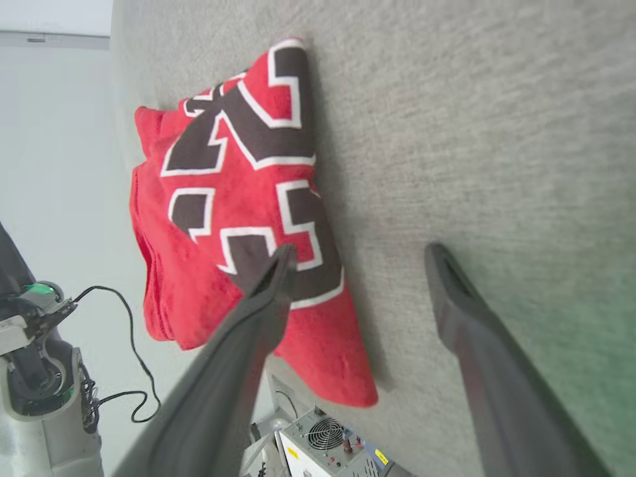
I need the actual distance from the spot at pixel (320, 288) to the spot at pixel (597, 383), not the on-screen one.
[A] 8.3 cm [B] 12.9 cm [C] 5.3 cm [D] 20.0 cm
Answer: [A]
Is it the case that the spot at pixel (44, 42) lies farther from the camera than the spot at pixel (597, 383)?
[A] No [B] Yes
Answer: [B]
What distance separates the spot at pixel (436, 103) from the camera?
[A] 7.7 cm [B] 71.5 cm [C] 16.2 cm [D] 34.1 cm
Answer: [A]
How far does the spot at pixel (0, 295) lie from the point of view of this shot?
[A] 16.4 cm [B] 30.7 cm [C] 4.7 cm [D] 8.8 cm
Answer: [B]
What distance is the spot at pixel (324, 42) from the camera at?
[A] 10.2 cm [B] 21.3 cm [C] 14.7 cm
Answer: [A]
